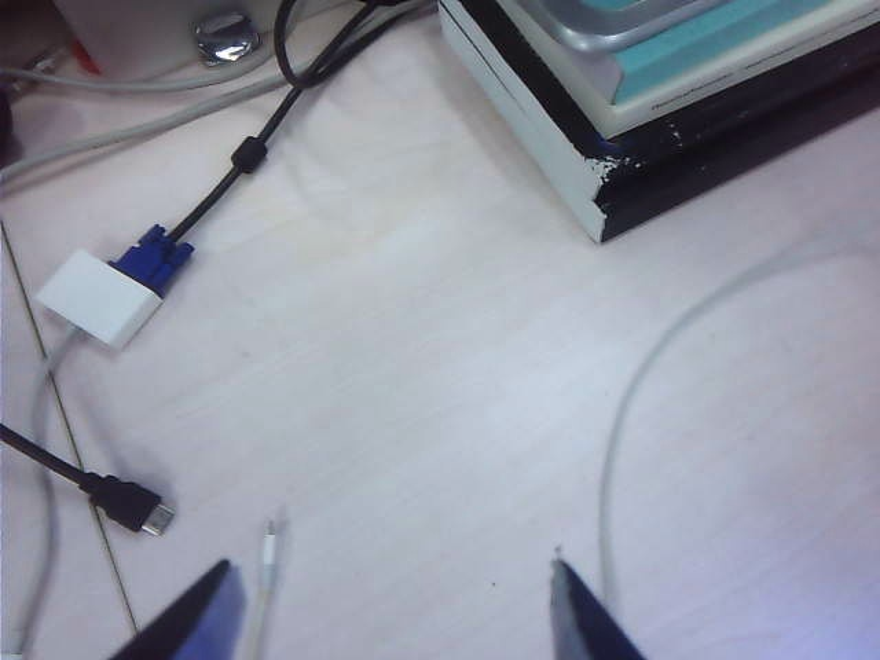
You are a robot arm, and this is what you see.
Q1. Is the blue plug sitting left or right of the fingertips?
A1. Going by the photo, left.

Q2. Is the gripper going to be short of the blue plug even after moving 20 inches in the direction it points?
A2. no

